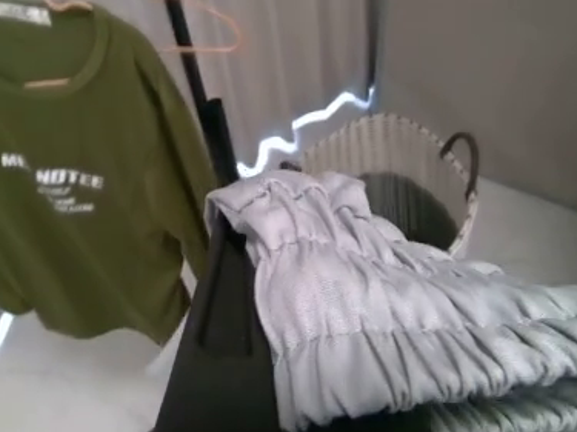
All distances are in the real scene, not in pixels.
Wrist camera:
The distance from point (273, 93) to point (516, 114) is 0.74 metres.
The distance from point (336, 54) to point (333, 80) is 0.10 metres.
The distance from point (117, 372) to point (182, 169) is 0.91 metres.
In this image, the depth of point (117, 372) is roughly 1.26 metres.
Between point (182, 169) and point (516, 114), the one lying at greater depth is point (516, 114).
Point (333, 80) has a depth from the camera of 1.95 metres.
